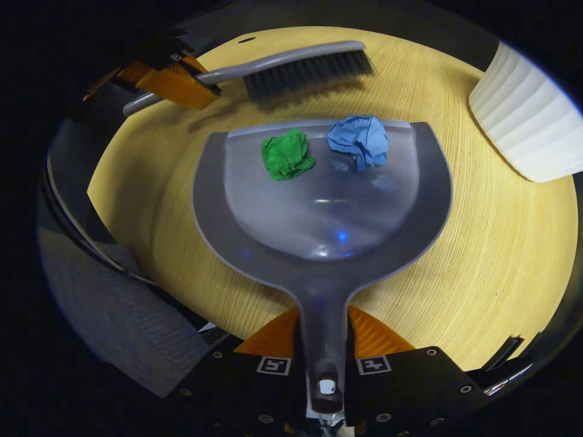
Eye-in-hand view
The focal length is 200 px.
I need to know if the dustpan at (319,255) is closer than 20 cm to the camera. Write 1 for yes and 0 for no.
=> 1
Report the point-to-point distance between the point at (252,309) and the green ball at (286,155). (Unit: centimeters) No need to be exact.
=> The green ball at (286,155) lies at a distance from the point at (252,309) of about 14 cm.
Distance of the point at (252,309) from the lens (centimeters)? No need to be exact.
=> The distance from the camera to the point at (252,309) is 15 cm.
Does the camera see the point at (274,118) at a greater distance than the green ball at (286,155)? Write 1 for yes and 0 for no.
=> 1
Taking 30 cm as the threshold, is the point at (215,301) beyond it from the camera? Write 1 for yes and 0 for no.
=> 0
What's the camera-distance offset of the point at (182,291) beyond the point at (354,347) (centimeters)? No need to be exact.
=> Seen from the camera, the point at (182,291) lies further off than the point at (354,347) by about 10 cm.
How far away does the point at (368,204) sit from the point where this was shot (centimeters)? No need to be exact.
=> In this image, the depth of the point at (368,204) is roughly 14 cm.
